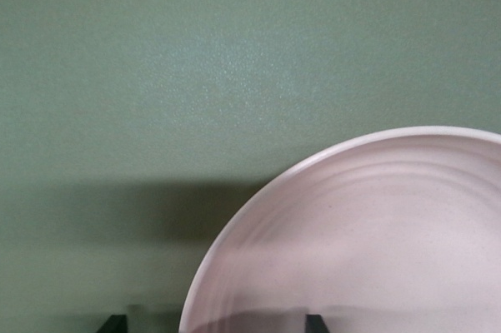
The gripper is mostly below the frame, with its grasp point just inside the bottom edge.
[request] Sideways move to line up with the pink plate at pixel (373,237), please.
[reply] Right by 74 mm
